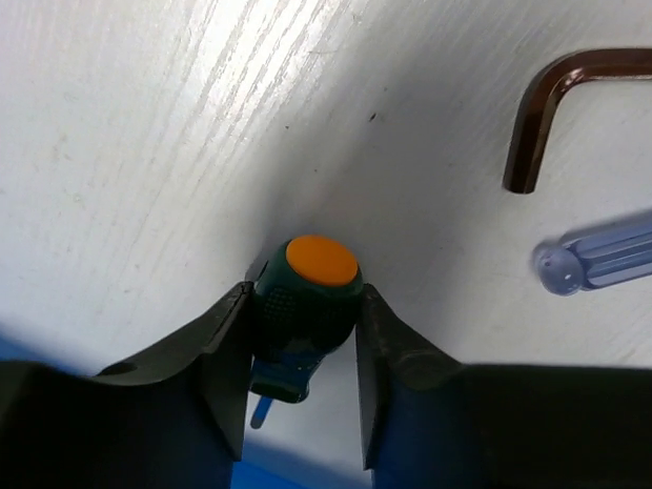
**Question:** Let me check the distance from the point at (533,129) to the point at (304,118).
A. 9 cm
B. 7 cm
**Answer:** B

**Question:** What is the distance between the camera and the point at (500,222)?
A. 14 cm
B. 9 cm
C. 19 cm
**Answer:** A

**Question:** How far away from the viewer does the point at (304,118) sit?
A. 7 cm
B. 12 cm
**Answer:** B

